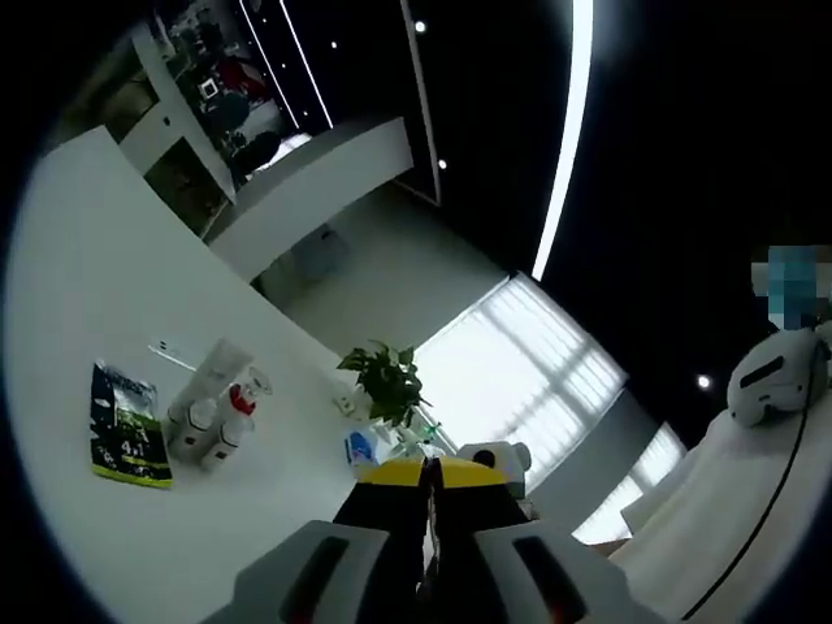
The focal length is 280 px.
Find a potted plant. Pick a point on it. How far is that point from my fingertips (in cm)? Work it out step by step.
Where the fingertips would meet: pixel (423, 436), depth ≈ 12.4 cm
Potted plant: pixel (385, 369), depth ≈ 104.8 cm
Ahead = object depth − fingertip depth = 104.8 − 12.4 = 92.4 cm
Right of the fingertips ≈ -16.4 cm
Down from the fingertips ≈ 10.2 cm
Distance = √(ahead² + right² + down²) = √(92.4² + (-16.4)² + 10.2²) = 94.4 cm
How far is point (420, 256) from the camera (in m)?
3.066
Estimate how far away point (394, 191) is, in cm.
356.8
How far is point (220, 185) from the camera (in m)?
1.390
